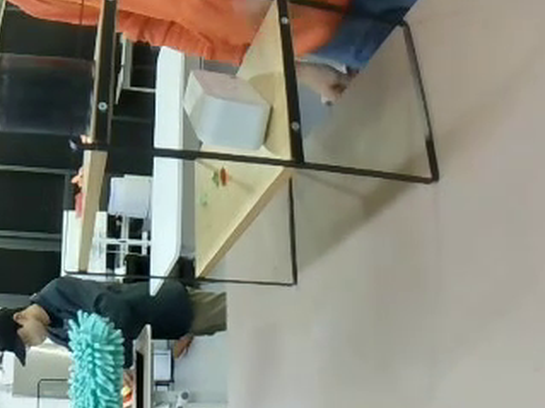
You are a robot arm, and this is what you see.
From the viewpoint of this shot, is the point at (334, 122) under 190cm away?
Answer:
yes
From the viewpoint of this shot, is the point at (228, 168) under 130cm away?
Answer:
yes
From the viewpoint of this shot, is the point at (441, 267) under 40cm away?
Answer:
no
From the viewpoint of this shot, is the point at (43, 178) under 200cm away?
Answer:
no
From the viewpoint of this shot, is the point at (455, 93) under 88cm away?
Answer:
yes
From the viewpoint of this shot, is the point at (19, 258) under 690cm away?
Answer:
yes
